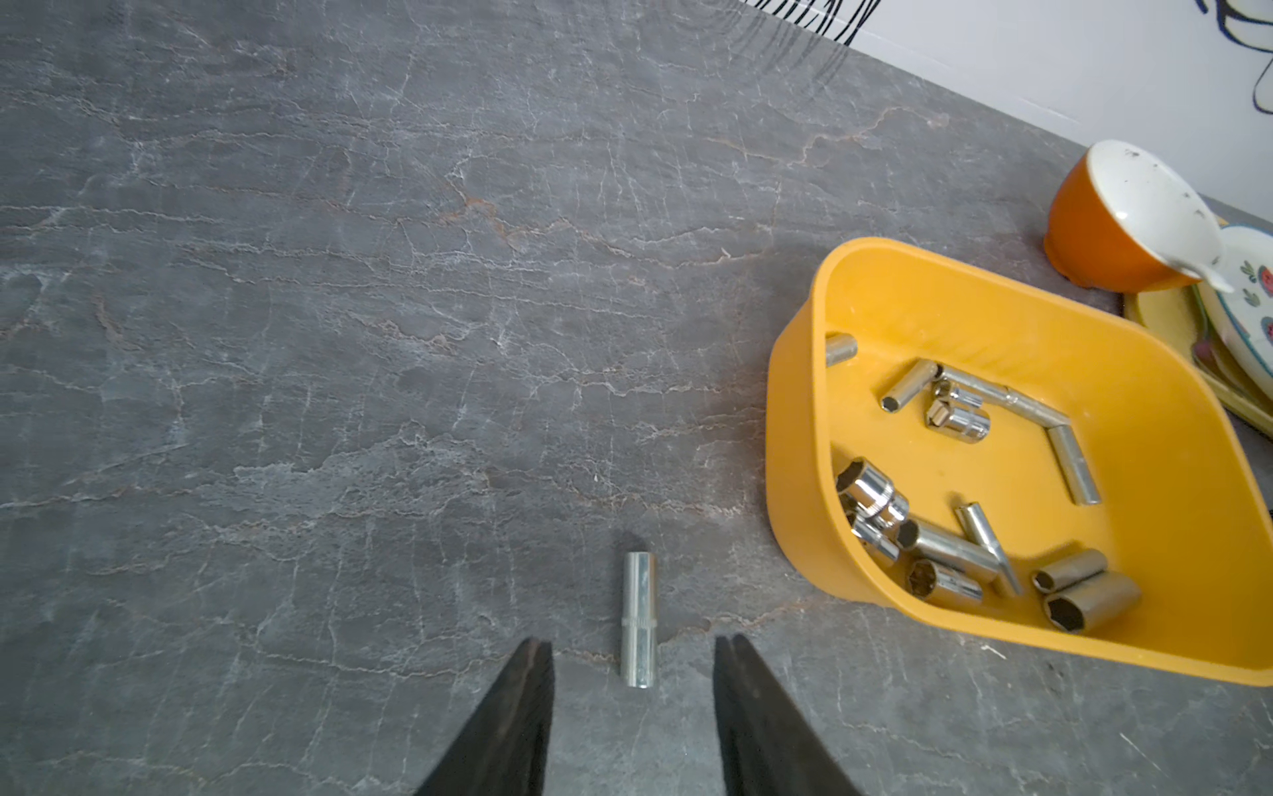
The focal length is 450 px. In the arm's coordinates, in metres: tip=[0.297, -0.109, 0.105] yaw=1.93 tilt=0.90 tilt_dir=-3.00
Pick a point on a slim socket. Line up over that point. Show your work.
Slim socket: at (639, 617)
Spot straight below the gripper: (569, 630)
Error right in the picture: about 0.027 m
Error up in the picture: about 0.004 m
Picture right, in the arm's axes = (cos(yaw), sin(yaw)) = (cos(1.93), sin(1.93)) = (-0.352, 0.936)
Picture up, in the arm's axes = (-sin(yaw), cos(yaw)) = (-0.936, -0.352)
Move = error right * picture right + error up * picture up = 0.027 * (-0.352, 0.936) + 0.004 * (-0.936, -0.352) = (-0.013, 0.024) m
New position = tip + move = (0.297, -0.109) + (-0.013, 0.024) = (0.284, -0.085) m
Distance to move = sqrt((-0.013)^2 + 0.024^2) = 0.027 m
Lined up to begin with (within 0.02 m)? 0.027 >= 0.02, so no
